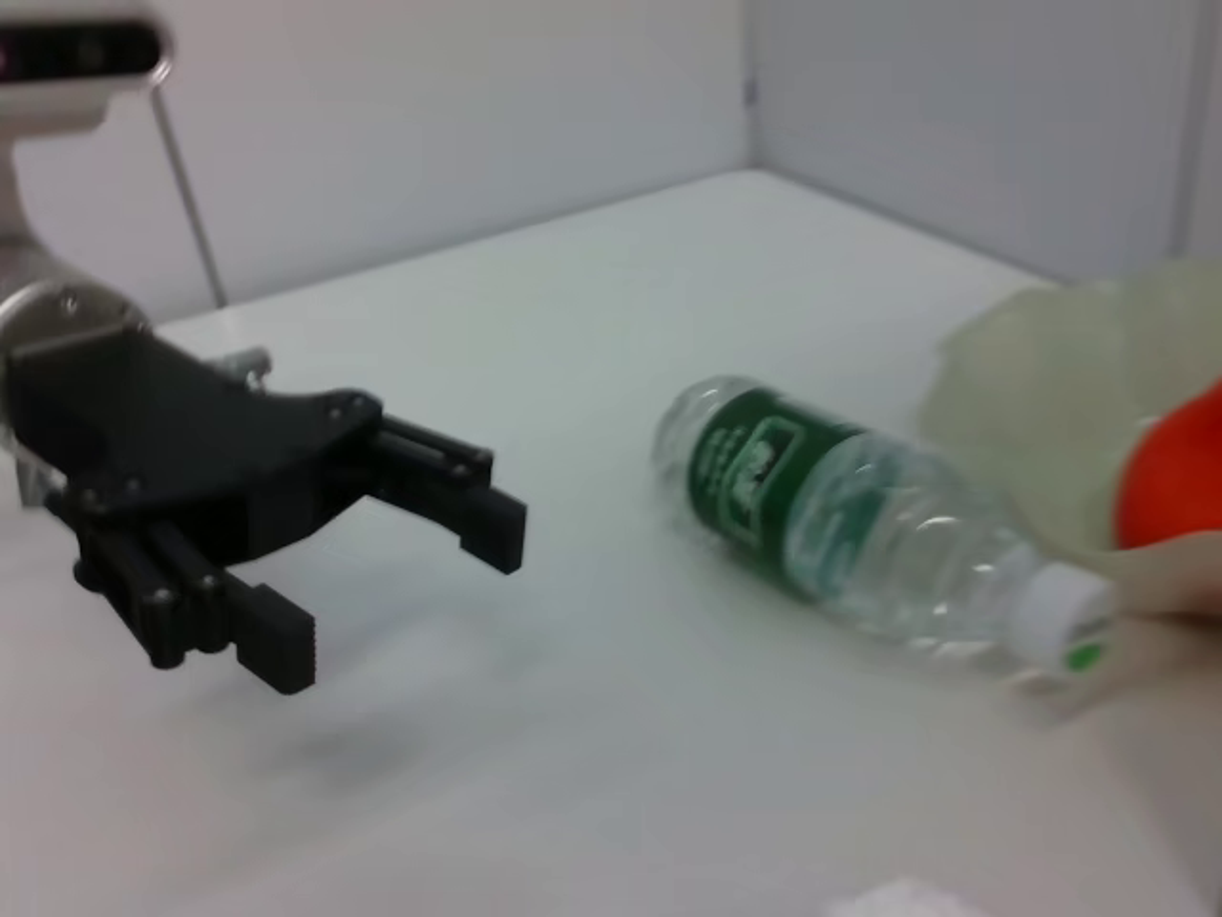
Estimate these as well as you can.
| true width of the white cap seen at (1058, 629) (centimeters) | 3 |
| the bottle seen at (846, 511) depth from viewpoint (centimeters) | 38 |
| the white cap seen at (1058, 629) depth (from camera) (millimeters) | 333 |
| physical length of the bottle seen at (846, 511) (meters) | 0.18 |
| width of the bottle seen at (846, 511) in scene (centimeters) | 6 |
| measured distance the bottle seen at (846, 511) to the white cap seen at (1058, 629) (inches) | 3 |
